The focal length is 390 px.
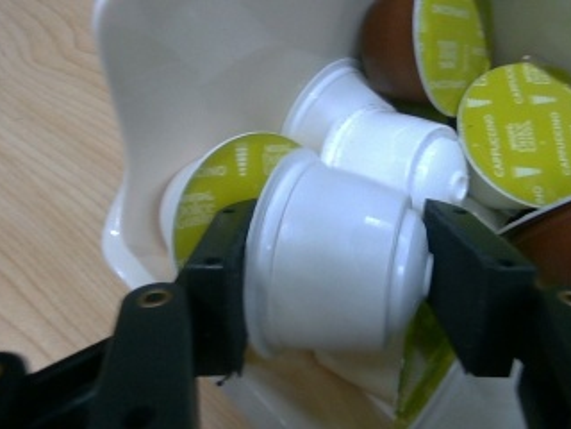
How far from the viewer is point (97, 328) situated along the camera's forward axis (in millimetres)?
148

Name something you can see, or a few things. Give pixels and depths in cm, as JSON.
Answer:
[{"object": "green-foiled capsule", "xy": [539, 134], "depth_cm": 12.2}, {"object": "white capsule", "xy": [329, 260], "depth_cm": 7.8}, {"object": "box wall", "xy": [191, 72], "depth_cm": 10.1}]

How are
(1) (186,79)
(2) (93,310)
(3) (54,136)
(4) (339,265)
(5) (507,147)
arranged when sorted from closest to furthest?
(4) (339,265)
(1) (186,79)
(5) (507,147)
(2) (93,310)
(3) (54,136)

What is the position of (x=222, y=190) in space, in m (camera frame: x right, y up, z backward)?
(-0.015, 0.006, -0.096)

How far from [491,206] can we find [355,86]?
0.063m

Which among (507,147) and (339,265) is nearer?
(339,265)

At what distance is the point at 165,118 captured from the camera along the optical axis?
10.2 centimetres

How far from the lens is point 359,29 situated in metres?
0.138

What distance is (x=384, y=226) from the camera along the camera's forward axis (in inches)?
3.10

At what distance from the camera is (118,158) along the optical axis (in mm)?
196

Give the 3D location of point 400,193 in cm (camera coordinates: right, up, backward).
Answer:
(2.6, 0.5, -8.7)

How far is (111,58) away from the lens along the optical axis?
0.083m

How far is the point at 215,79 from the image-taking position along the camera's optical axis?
10.8cm

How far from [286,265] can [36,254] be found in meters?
0.132

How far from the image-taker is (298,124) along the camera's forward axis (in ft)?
0.467

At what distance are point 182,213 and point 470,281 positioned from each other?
65 millimetres

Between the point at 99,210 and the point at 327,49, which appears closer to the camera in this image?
the point at 327,49

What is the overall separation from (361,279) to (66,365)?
0.054m
